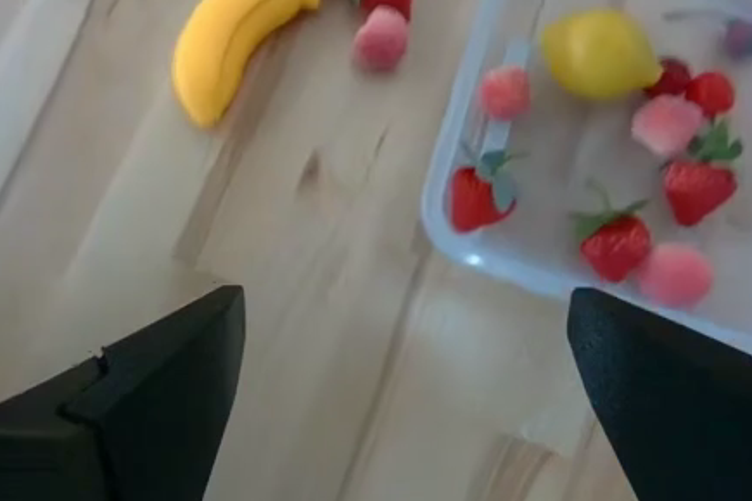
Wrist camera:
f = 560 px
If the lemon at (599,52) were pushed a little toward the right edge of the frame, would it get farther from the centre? yes
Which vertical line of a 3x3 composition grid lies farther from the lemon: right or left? left
